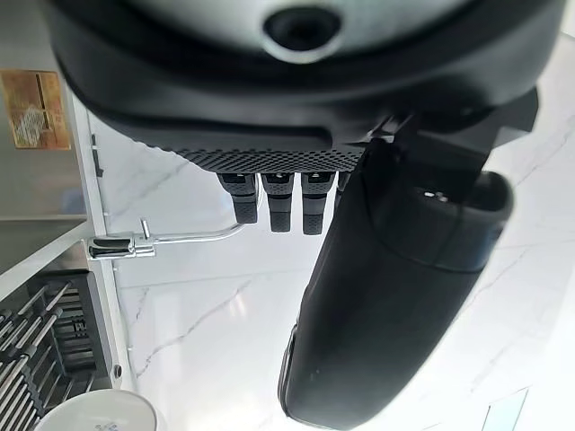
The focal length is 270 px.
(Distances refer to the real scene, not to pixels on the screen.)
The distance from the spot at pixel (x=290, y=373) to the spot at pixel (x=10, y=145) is 57 cm.
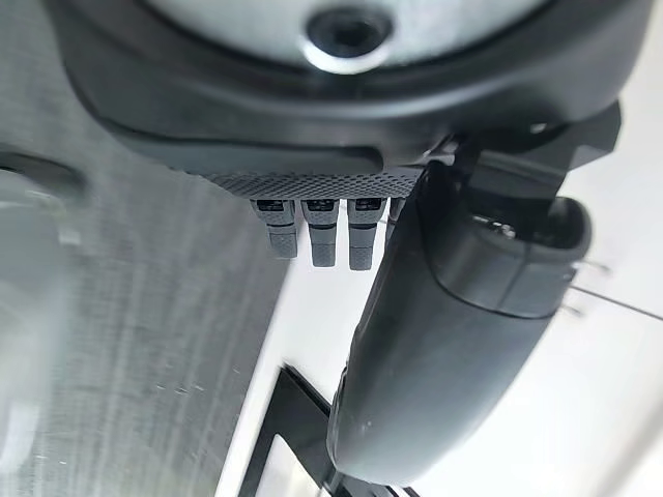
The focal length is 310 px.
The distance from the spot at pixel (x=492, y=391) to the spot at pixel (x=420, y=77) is 7 cm.
